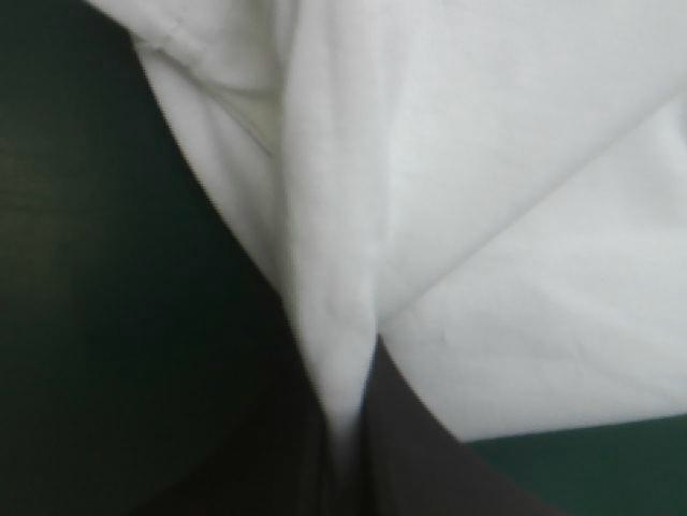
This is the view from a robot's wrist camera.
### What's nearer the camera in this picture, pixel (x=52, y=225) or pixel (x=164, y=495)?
pixel (x=164, y=495)

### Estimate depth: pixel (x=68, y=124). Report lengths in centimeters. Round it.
9

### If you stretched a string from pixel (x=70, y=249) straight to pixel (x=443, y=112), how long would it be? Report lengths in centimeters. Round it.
7

